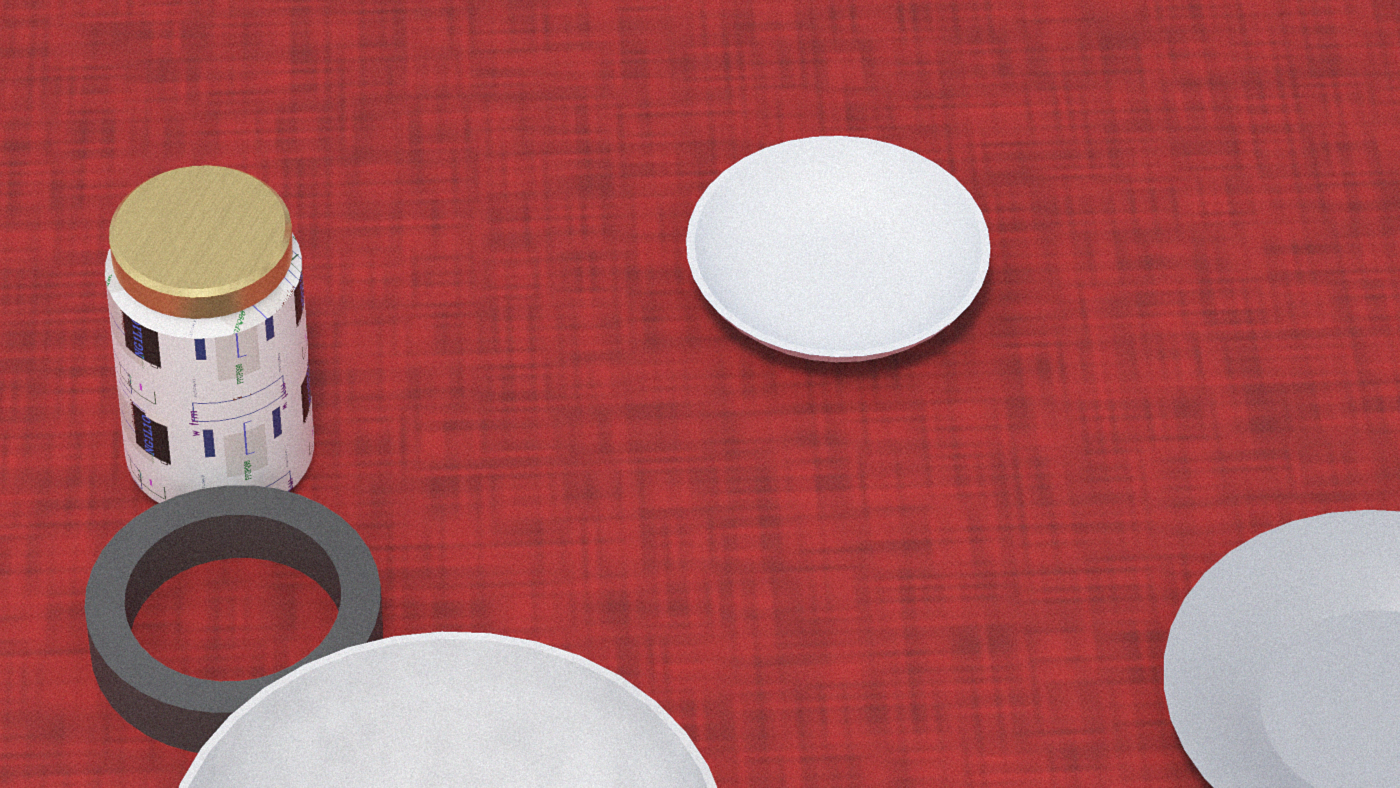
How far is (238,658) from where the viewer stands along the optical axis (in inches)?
73.00

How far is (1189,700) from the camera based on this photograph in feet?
5.988

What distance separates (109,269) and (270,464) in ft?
0.316

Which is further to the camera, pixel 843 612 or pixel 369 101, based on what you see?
pixel 369 101

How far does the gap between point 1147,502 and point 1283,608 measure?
0.072 metres

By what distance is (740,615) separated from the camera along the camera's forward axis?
1869mm

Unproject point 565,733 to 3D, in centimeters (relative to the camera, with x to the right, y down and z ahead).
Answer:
(-4.6, 11.5, 177.8)

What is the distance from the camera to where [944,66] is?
2.055m

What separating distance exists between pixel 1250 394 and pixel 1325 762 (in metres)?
0.175

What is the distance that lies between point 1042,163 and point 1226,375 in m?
0.126

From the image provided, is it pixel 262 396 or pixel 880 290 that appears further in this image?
pixel 880 290

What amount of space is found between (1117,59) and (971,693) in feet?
1.067

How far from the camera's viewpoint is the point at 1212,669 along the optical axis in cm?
183.9

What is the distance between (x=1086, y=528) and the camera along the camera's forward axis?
189.8cm

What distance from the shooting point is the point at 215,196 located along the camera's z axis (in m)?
1.836

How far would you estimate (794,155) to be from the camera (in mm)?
1992

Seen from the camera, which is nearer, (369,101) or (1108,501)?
(1108,501)

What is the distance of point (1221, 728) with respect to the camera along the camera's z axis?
71.72 inches

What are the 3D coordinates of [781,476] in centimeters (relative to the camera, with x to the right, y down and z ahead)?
(3.0, 3.0, 191.3)

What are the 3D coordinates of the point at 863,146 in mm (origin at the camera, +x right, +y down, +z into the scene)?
(62, -94, 1992)

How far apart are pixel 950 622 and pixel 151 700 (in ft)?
0.935
